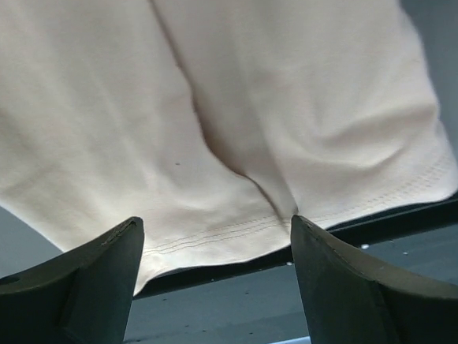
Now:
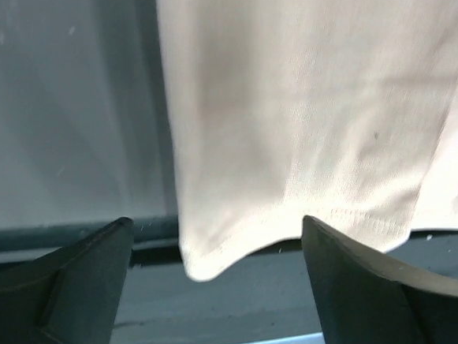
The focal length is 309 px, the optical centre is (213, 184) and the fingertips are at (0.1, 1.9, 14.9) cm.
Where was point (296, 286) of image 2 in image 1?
[248, 303]
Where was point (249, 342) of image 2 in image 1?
out of view
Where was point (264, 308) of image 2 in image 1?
[231, 322]
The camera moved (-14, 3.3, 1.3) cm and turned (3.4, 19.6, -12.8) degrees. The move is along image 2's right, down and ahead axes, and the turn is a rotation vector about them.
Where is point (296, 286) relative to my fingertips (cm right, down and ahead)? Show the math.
Match in image 1: (248, 303)
Lens distortion: small
With the camera's turn undone = (248, 303) rotated by (-3.4, -19.6, 12.8) degrees = (110, 322)
Disparity in x = 110 - 296 = -186 px
Pixels from centre = 110 - 213 = -103 px
Depth = (focal length × move right - pixels from centre × move ahead) / disparity = (309 × (-14) - (-103) × 1.3) / (-186) = (-4326 - (-133.9)) / (-186) = -4192.1 / (-186) = 22.5 cm
Right of the camera = (x - centre x) × depth / focal length = (296 - 213) × 22.5 / 309 = 6.0 cm
Down from the camera = (y - centre y) × depth / focal length = (286 - 184) × 22.5 / 309 = 7.4 cm
Offset = (right, down, depth) - fingertips = (6.0, 7.4, 22.5) - (0.1, 1.9, 14.9) = (5.9, 5.5, 7.6) cm
Would closing now pinch that exact spot? no
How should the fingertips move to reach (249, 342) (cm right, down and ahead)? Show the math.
Match in image 1: out of view, so can't triangulate
Depth ≈ 26.2 cm
Right of the camera = (x - centre x) × depth / focal length = (249 - 213) × 26.2 / 309 = 3.1 cm
Down from the camera = (y - centre y) × depth / focal length = (342 - 184) × 26.2 / 309 = 13.4 cm
Offset = (right, down, depth) - fingertips = (3.1, 13.4, 26.2) - (0.1, 1.9, 14.9) = (3.0, 11.5, 11.3) cm
Would closing now pinch that exact spot? no
